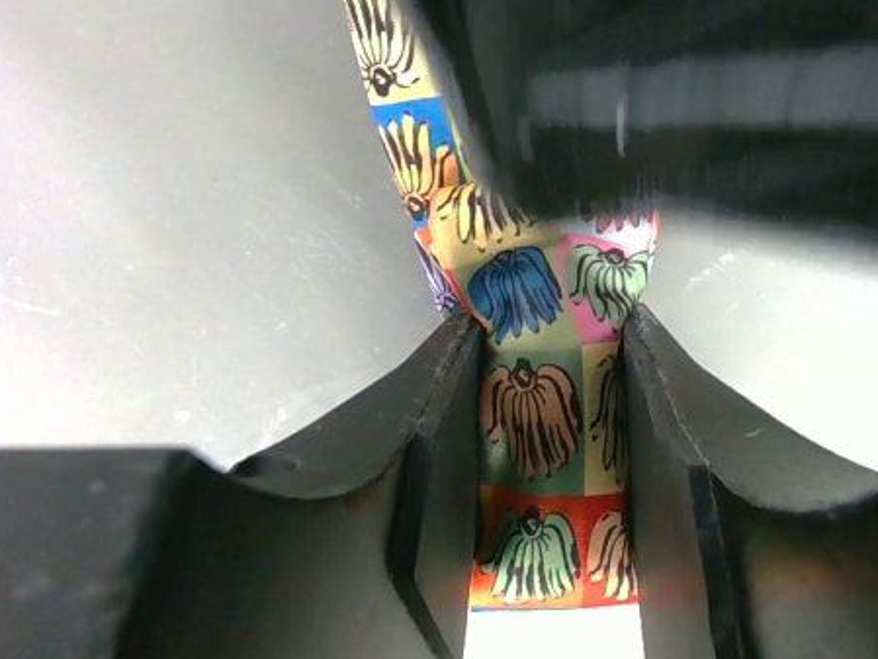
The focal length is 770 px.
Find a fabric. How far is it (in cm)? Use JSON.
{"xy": [552, 290], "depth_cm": 12.4}
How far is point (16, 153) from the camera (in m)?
0.142
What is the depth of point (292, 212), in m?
0.144
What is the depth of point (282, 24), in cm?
13.2
